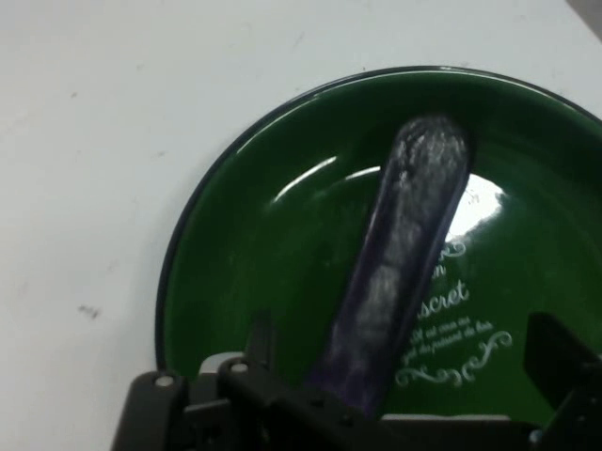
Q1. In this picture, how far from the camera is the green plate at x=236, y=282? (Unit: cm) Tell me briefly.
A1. The distance between the lens and the green plate at x=236, y=282 is 26.3cm.

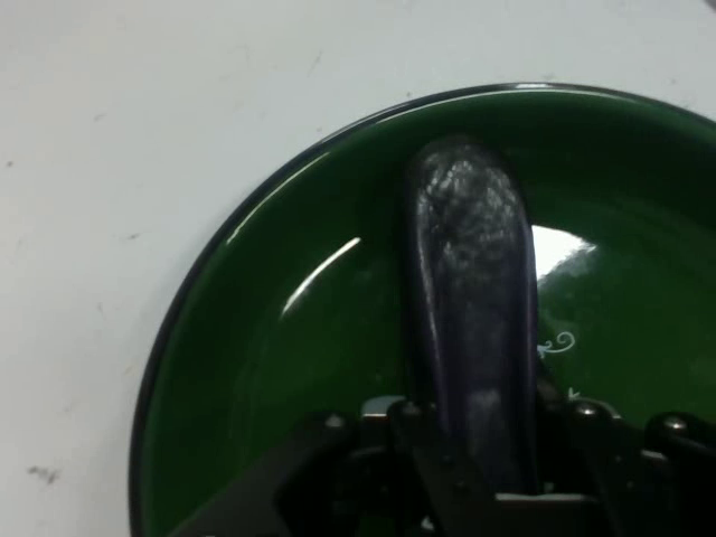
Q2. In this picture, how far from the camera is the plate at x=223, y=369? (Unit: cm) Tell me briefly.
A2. The distance between the lens and the plate at x=223, y=369 is 21.6cm.

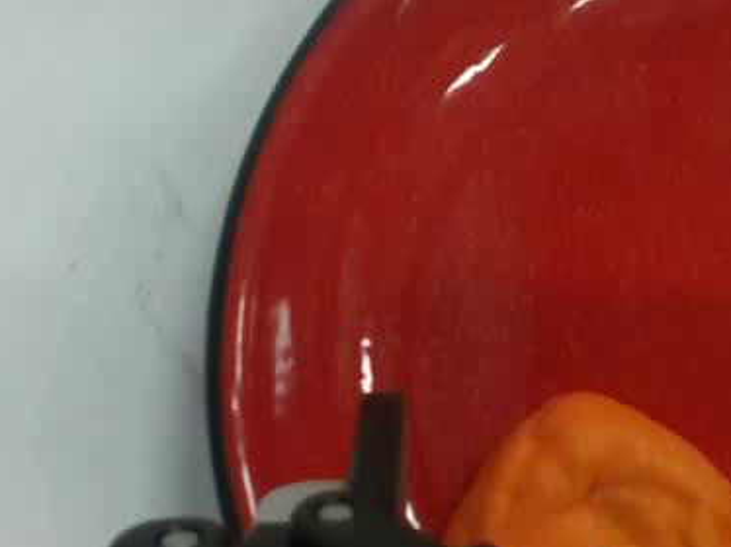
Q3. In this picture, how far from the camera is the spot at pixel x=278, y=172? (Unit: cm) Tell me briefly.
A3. The distance between the lens and the spot at pixel x=278, y=172 is 24.6cm.

